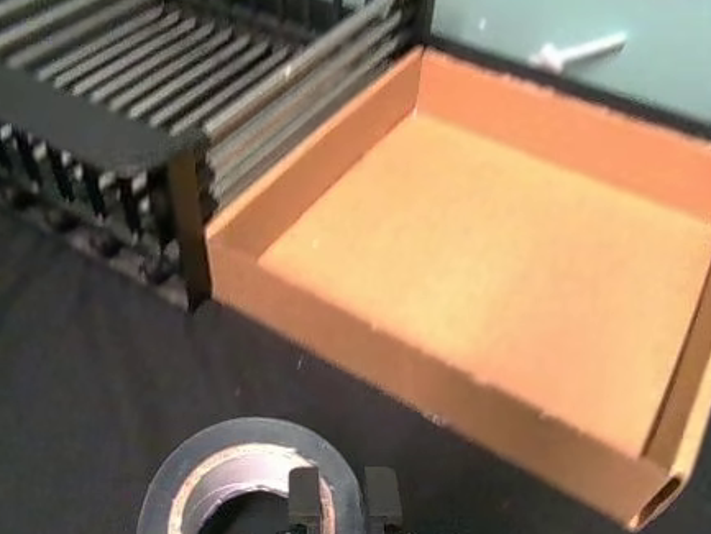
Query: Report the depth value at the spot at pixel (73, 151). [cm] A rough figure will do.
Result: roughly 23 cm
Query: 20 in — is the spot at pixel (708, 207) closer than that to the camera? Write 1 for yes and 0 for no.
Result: 1
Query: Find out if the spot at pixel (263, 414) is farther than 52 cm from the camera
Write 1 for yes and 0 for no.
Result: 0
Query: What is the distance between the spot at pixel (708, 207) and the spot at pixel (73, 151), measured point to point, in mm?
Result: roughly 315 mm
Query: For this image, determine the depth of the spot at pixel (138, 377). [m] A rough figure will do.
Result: roughly 0.26 m
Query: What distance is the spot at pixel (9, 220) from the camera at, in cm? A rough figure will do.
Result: roughly 33 cm
